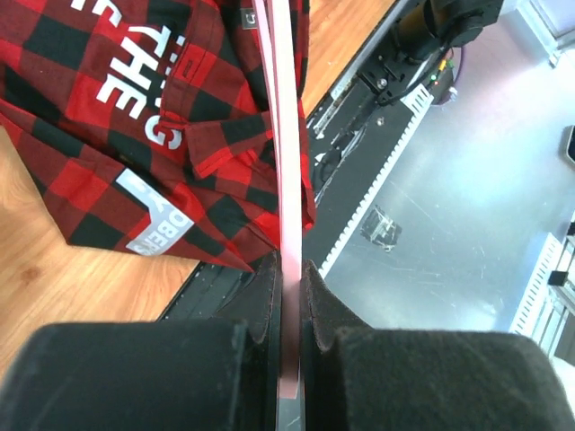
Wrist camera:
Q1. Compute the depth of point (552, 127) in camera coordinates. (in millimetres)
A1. Its depth is about 646mm.

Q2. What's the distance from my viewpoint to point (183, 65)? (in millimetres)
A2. The depth is 328mm.

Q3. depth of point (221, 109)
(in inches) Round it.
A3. I'd estimate 14in.

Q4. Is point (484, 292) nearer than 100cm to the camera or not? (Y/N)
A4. Y.

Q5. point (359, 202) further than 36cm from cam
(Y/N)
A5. Y.

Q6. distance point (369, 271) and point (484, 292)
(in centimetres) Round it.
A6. Close to 23cm.

